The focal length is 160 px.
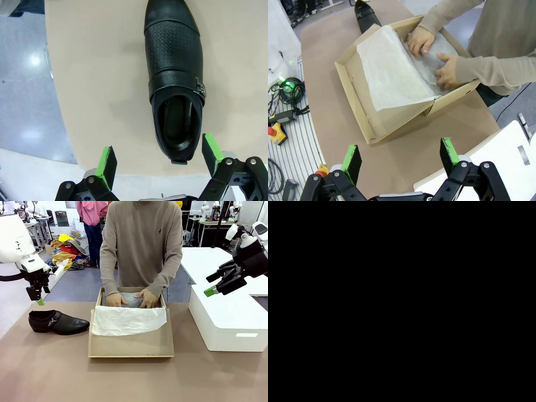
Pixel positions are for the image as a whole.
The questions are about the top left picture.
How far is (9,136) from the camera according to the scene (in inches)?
68.59

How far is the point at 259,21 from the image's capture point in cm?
20.0

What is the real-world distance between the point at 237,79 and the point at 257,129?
12.6cm

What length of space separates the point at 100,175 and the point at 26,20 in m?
1.67

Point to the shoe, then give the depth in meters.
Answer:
(176,74), 0.194 meters

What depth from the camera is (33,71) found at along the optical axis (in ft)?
4.33

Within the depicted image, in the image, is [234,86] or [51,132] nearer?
[234,86]

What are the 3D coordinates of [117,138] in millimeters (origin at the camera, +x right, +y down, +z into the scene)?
(-34, 80, 327)

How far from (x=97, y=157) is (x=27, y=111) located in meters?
1.59

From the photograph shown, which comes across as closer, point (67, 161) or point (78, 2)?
point (78, 2)

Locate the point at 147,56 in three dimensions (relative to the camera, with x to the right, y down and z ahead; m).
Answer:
(0.020, -0.064, 0.226)

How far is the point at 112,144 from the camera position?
33.4 centimetres

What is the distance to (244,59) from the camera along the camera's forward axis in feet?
0.76

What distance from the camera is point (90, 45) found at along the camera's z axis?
272 mm

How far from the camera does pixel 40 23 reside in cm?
114.6

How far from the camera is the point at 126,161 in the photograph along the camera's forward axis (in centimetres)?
34.5

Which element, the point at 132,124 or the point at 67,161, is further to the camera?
the point at 67,161

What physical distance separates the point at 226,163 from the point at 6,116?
2317 millimetres
